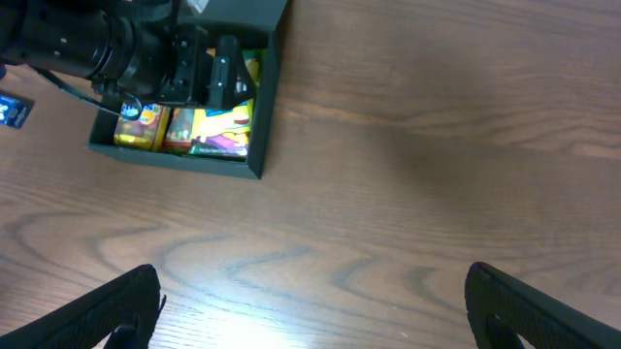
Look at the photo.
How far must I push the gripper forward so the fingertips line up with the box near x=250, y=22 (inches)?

~14.7 inches

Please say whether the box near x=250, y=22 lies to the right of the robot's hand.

no

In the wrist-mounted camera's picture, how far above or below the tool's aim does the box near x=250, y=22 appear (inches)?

up: 3.1 inches

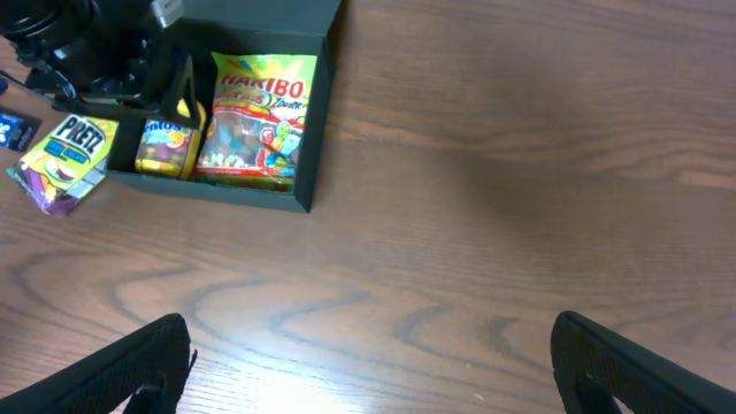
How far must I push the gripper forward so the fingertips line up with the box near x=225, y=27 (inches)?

~14.7 inches

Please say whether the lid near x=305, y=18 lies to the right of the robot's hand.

no

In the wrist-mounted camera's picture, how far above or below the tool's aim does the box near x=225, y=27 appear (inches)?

up: 3.2 inches

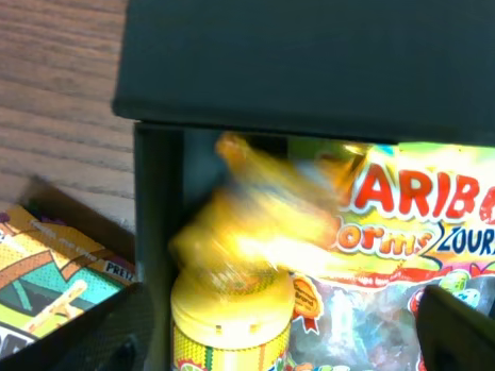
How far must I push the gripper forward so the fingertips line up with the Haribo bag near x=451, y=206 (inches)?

~3.0 inches

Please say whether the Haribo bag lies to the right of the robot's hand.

yes

